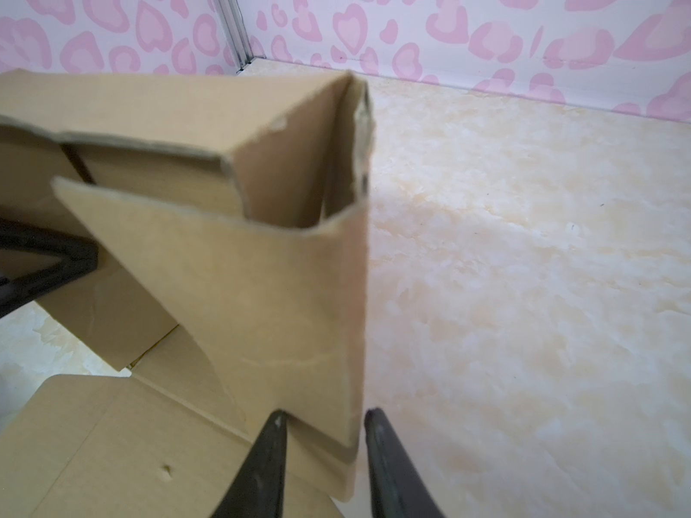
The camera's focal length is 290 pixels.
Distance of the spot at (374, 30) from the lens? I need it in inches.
The depth is 20.8 inches.

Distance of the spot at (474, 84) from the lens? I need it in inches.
The depth is 20.0 inches.

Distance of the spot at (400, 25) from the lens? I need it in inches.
The depth is 19.9 inches.

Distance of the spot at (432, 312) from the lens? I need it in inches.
The depth is 12.1 inches.

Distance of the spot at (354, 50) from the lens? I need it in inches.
The depth is 22.4 inches.

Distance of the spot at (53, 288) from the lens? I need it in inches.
The depth is 5.3 inches.

